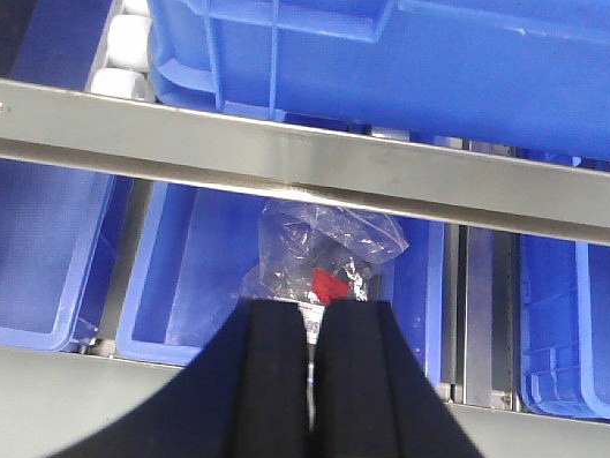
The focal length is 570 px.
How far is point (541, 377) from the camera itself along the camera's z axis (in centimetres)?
72.5

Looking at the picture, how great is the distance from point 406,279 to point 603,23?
581mm

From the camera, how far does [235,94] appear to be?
28.3cm

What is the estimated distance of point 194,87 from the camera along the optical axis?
11.25 inches

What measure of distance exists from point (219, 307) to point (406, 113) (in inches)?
22.68

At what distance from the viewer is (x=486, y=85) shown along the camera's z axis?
25.8 cm

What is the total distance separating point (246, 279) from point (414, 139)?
50.2 cm

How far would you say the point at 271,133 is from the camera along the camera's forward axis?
0.287 m

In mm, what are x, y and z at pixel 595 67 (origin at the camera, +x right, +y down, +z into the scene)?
(120, -67, 237)

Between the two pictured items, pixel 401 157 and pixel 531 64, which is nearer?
pixel 531 64

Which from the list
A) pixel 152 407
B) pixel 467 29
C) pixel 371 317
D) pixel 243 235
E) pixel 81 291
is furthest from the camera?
pixel 243 235

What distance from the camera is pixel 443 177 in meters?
0.301

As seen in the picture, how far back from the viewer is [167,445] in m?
0.071

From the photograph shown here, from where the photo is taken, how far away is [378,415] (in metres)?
0.085

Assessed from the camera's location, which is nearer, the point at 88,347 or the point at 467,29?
the point at 467,29

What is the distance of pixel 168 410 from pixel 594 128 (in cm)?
26.9

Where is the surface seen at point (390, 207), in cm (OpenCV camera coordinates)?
(5.0, -1.3, 33.4)

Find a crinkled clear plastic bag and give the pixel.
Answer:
(329, 249)
